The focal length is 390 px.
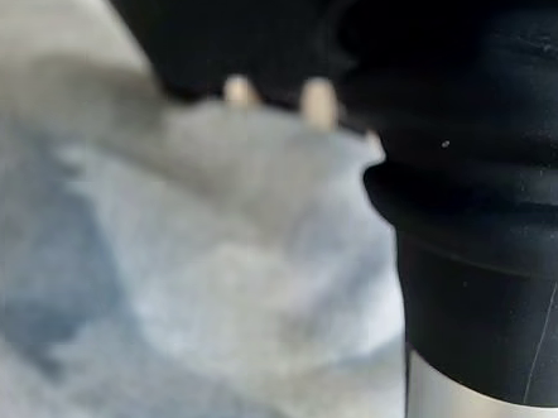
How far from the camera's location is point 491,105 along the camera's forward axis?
0.189 ft

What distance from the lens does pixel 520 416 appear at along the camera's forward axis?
6.8 centimetres

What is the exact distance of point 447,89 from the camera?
6.1 cm

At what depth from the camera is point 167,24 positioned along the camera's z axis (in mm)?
139

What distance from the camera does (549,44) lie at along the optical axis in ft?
0.182

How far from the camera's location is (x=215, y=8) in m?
0.098

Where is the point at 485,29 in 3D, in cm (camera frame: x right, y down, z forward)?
(3.0, -2.6, 5.9)

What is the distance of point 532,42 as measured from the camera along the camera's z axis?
0.056 metres

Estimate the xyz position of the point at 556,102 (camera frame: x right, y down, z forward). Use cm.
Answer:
(4.0, -1.5, 5.4)

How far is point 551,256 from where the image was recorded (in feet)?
0.181

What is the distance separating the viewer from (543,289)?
0.062 metres

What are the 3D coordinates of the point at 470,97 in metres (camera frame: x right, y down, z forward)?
(0.029, -0.017, 0.059)
